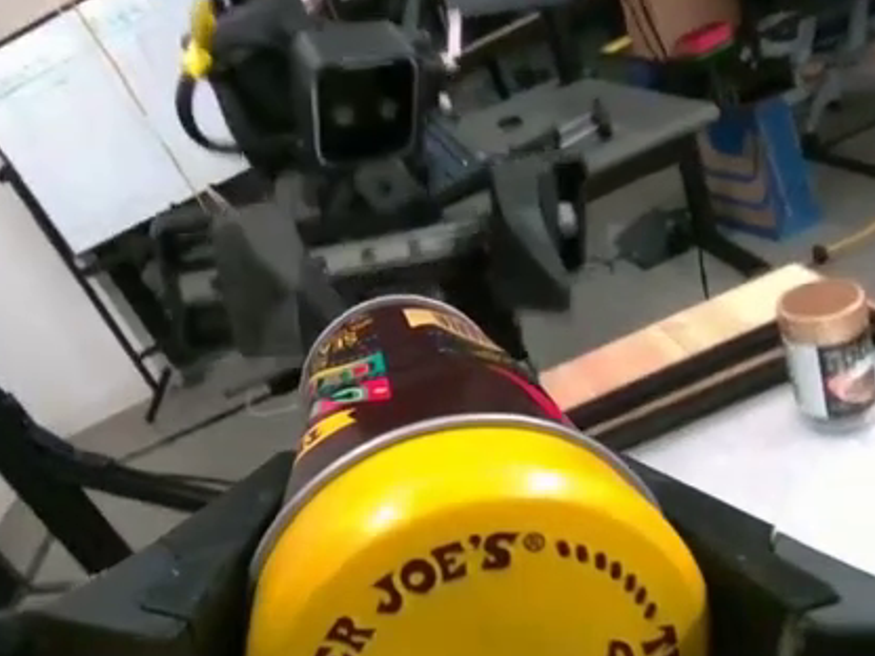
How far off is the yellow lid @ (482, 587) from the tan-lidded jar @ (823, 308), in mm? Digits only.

554

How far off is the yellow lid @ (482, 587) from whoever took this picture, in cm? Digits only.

6.4

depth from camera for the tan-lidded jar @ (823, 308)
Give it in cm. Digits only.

51.2

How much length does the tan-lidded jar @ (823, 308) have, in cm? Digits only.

11.7

